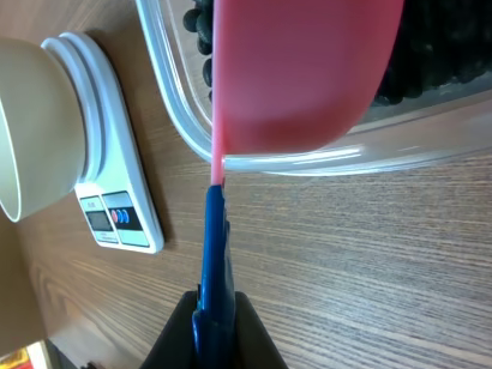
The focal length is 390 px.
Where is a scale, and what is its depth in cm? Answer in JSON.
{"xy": [109, 188], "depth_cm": 36.5}
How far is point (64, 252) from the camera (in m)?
0.665
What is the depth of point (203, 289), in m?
0.074
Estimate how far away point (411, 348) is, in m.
0.183
